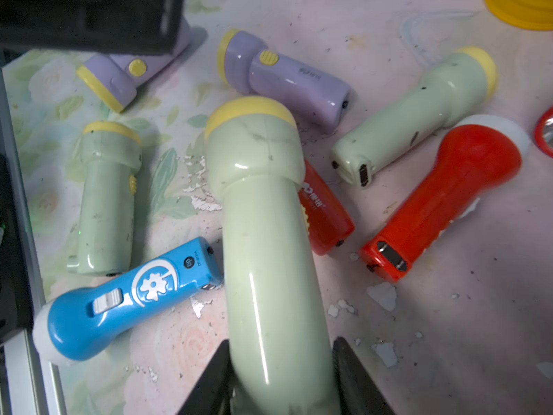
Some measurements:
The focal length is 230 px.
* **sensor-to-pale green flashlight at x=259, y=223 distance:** 8.8 centimetres
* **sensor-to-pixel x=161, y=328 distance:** 18.4 centimetres
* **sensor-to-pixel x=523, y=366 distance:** 14.4 centimetres
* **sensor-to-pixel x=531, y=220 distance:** 17.1 centimetres
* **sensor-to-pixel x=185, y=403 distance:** 6.2 centimetres
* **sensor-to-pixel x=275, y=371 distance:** 6.9 centimetres
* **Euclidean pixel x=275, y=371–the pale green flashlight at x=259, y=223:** 4.5 centimetres
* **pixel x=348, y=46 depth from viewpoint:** 25.0 centimetres
